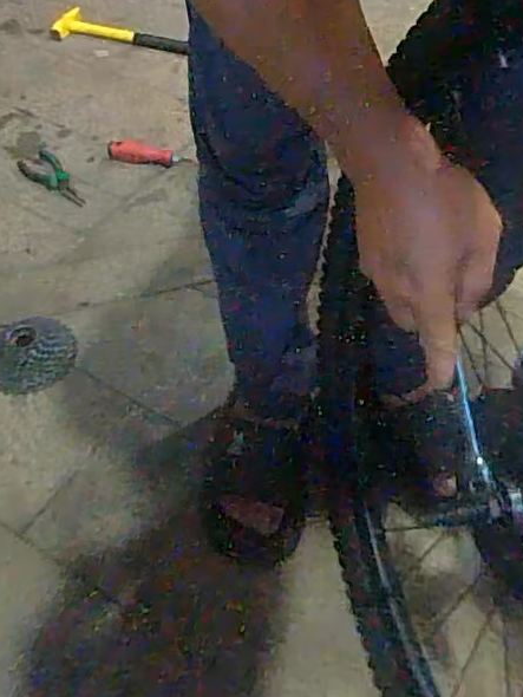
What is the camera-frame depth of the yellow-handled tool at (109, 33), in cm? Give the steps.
Opposite edges: (49, 28), (187, 46)
True size across the view ≈ 30.0 cm
Size in the image = √((187 - 49)² + (46 - 28)²) = 139 px
Focal length ≈ 670 px
Depth = focal length · true size / size in the image = 670 · 30.0 / 139 = 144.6 cm
